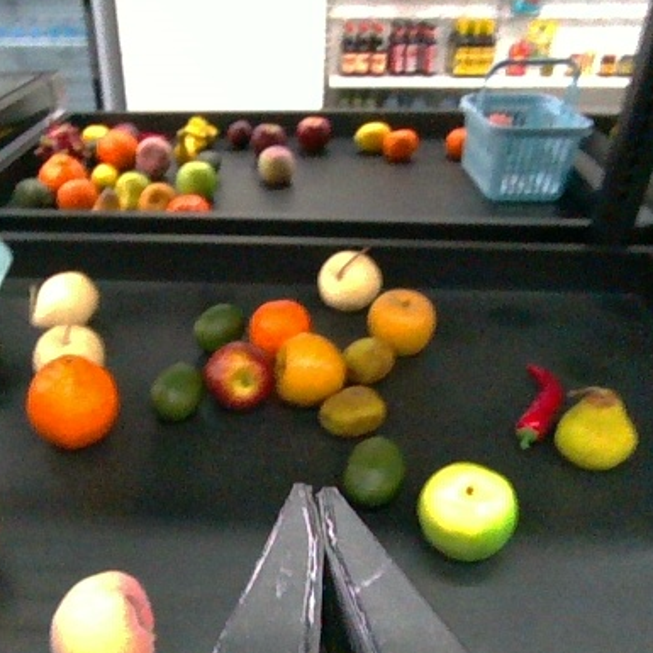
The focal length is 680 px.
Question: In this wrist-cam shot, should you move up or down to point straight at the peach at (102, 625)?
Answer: down

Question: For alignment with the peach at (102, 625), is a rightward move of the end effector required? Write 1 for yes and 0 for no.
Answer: 0

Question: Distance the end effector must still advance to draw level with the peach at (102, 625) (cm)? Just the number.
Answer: 24.5

